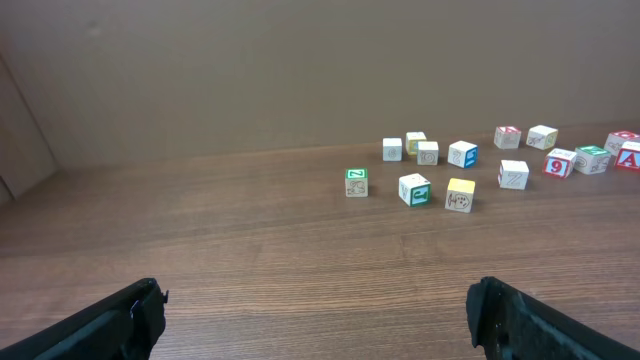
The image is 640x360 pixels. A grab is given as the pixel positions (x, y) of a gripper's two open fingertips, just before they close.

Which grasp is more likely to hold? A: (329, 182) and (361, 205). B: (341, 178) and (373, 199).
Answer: B

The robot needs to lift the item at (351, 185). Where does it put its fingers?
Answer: [[339, 188], [374, 188]]

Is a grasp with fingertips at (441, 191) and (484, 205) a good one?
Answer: Yes

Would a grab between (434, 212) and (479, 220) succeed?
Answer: No

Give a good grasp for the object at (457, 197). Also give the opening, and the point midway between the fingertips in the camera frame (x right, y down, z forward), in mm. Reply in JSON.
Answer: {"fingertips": [[439, 197], [481, 204]], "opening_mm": 51, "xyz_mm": [178, 26, 414]}

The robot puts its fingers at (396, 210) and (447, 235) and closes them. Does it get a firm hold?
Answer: No

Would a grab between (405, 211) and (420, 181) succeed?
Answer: Yes

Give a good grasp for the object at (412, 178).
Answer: [[395, 204], [437, 191]]

